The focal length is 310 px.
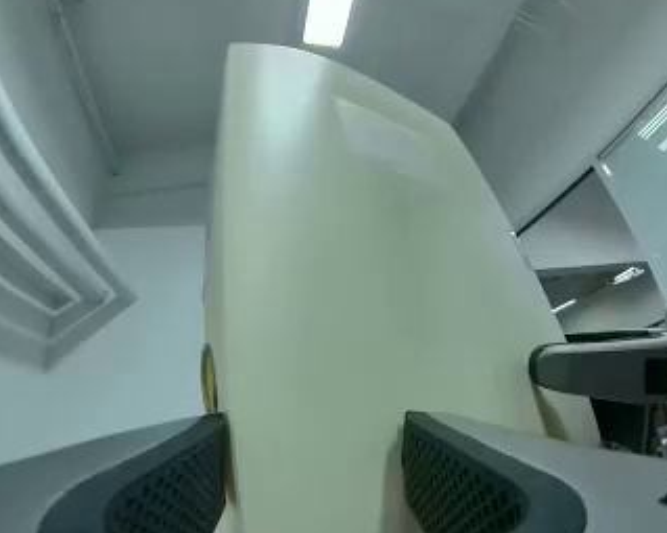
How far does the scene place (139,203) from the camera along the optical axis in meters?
1.97

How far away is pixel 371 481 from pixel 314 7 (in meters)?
1.67

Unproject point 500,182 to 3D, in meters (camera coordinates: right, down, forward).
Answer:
(1.348, -0.673, 2.368)

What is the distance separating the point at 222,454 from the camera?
0.08 meters

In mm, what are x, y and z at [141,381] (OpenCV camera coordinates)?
(-975, 589, 1392)

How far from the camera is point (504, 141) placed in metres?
2.27

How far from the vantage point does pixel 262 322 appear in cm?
10.0

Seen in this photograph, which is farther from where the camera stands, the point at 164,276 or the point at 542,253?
the point at 542,253

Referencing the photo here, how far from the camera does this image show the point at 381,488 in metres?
0.09

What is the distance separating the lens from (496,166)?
2384 mm

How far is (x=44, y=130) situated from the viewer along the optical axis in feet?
3.93

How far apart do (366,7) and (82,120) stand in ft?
6.27

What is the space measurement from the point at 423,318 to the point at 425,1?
93.41 inches

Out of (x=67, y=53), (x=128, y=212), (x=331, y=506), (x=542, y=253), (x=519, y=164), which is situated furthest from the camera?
(x=542, y=253)

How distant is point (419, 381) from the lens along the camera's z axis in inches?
4.54

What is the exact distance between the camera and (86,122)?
5.184 feet

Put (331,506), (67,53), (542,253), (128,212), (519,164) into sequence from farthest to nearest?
(542,253) → (519,164) → (128,212) → (67,53) → (331,506)

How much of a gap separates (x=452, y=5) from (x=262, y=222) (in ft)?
8.11

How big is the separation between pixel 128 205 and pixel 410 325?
236.8cm

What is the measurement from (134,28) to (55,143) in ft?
2.62

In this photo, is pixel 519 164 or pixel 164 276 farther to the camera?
pixel 519 164

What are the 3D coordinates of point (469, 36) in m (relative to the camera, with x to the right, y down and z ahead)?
(0.997, -1.653, 1.917)

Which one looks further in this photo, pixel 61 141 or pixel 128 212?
pixel 128 212
